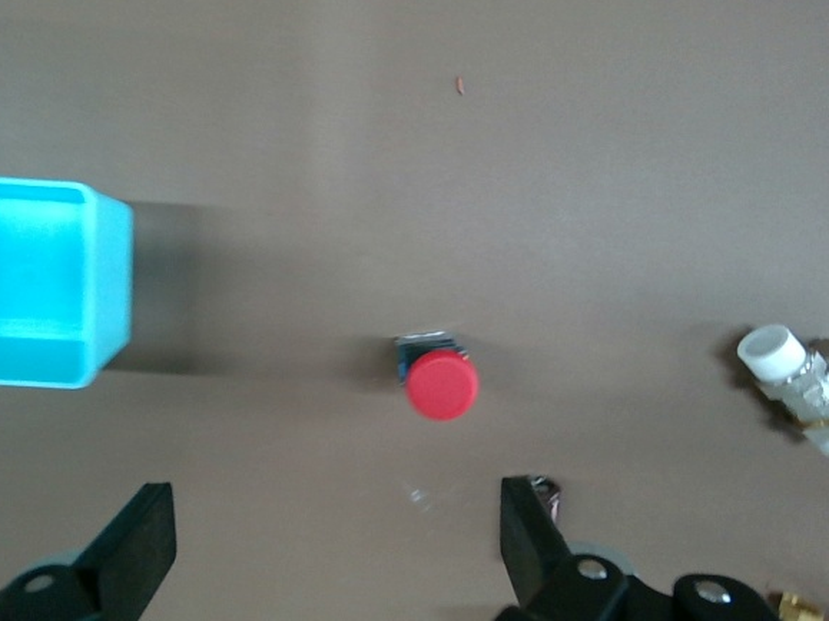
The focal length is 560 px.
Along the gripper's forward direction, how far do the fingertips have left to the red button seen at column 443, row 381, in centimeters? Roughly 13cm ahead of the tips.
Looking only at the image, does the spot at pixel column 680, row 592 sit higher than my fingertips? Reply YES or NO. NO.
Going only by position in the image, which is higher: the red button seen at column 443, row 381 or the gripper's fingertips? In the image, the red button seen at column 443, row 381 appears higher than the gripper's fingertips.
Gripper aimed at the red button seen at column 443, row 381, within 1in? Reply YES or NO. NO
